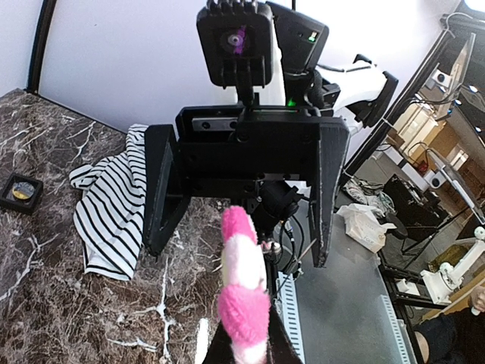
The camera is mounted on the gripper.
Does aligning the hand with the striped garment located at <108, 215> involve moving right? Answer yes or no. No
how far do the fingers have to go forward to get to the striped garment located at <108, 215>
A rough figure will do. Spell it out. Twenty-nine centimetres
